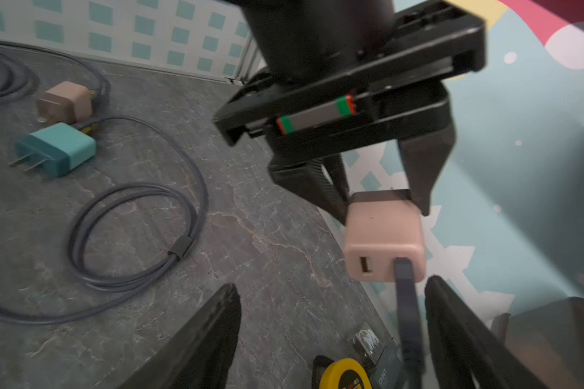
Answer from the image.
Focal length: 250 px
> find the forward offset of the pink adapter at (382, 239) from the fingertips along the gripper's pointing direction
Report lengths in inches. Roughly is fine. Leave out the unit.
1
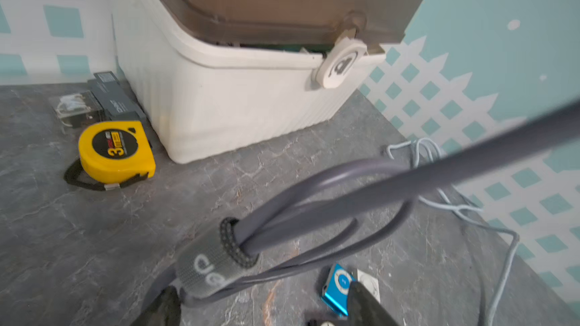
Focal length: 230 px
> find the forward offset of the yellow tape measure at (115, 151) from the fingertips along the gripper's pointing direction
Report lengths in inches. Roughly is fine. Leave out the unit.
5
